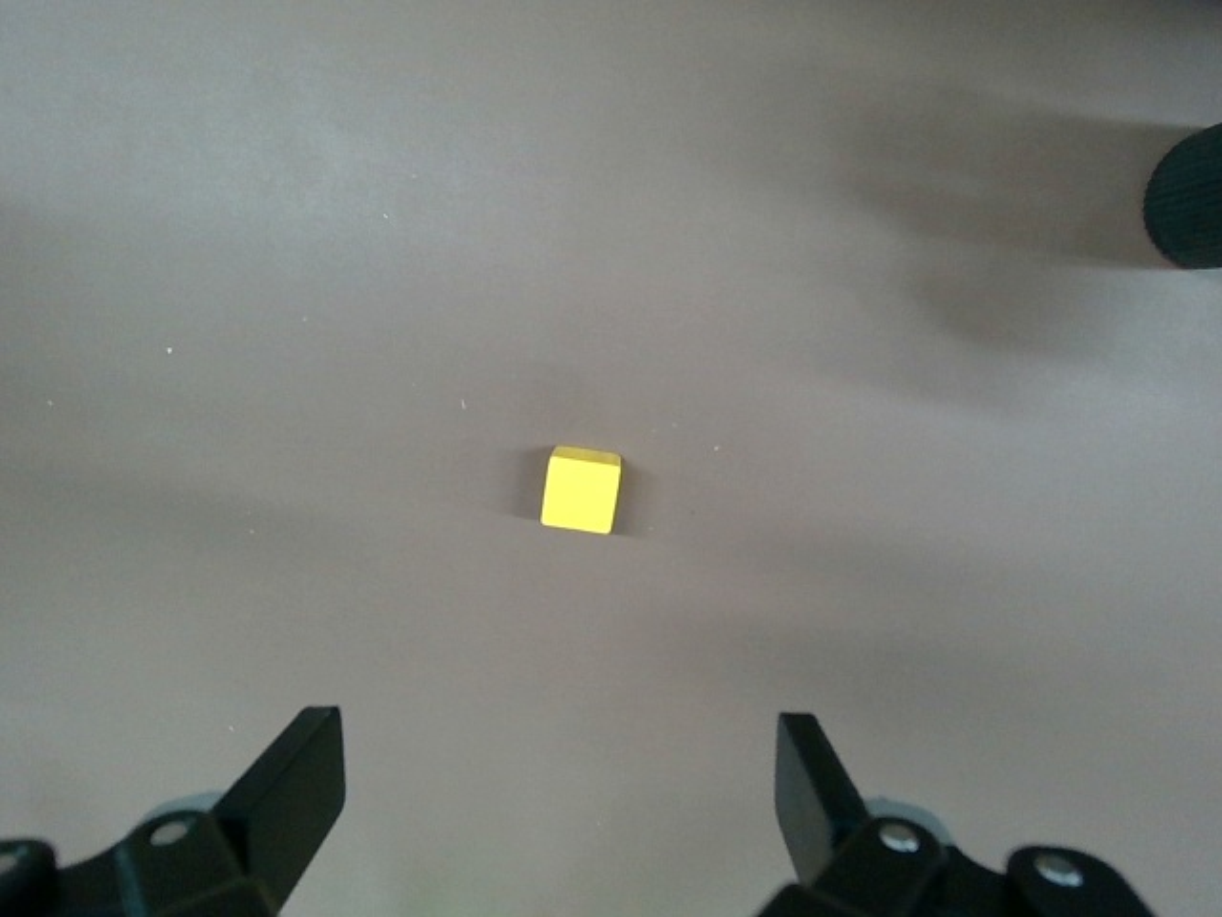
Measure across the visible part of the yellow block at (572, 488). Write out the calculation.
Actual size ≈ 4.7 cm
Edge pixels: (547, 484), (615, 495)
Size in pixels = sqrt((615 - 547)^2 + (495 - 484)^2) = 69 px
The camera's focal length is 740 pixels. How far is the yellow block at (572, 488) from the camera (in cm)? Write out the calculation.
Distance from the camera = focal length * actual size / size in pixels = 740 * 4.7 / 69 = 50.4 cm
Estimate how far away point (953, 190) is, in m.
0.519
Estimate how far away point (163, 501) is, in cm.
56.5
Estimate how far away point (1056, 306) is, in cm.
53.3
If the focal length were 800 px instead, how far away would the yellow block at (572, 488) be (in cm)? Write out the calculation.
Distance from the camera = focal length * actual size / size in pixels = 800 * 4.7 / 69 = 54.5 cm
